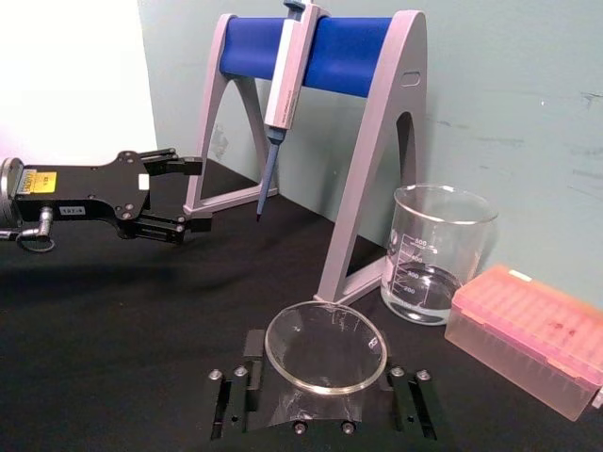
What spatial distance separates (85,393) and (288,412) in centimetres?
21.5

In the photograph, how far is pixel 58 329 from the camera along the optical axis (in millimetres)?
333

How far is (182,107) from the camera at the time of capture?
0.859 meters

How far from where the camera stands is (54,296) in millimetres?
375

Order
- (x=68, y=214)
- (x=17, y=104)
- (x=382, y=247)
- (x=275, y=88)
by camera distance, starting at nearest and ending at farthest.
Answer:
(x=68, y=214) < (x=275, y=88) < (x=382, y=247) < (x=17, y=104)

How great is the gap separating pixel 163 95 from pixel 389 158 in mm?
685

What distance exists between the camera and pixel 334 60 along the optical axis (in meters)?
0.354

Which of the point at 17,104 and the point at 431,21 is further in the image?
the point at 17,104

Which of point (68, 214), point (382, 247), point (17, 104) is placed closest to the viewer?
point (68, 214)

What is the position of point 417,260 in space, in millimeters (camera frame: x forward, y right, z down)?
(339, 109, 31)

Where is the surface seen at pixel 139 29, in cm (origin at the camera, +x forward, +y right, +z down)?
(91.0, -39.3, -48.7)

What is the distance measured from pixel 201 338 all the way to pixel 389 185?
29.1cm

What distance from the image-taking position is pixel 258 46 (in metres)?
0.433

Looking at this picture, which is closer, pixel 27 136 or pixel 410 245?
pixel 410 245

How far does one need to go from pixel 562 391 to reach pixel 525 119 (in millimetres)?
229

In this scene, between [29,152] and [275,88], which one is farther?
[29,152]

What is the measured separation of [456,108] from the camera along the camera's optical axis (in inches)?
14.91

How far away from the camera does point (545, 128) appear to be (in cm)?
32.4

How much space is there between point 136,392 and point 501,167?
1.245ft

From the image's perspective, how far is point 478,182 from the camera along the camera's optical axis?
1.255 ft

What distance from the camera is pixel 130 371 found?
0.296 meters

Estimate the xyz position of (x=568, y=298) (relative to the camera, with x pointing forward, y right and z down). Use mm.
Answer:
(327, 240, 64)

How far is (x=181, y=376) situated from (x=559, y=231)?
0.354 meters
